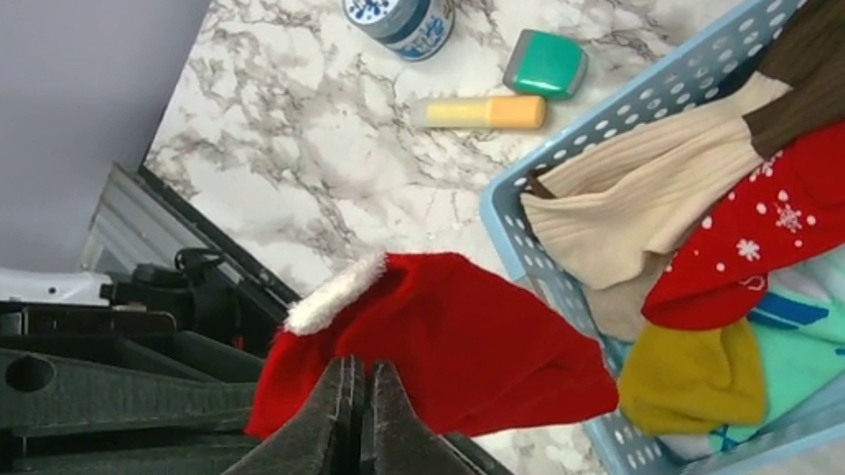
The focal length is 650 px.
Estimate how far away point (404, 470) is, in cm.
8.0
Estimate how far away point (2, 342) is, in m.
0.158
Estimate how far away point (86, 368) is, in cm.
14.7
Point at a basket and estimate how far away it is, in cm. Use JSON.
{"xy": [714, 60], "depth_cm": 36.4}
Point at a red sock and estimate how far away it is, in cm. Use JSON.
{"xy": [842, 178], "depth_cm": 31.9}
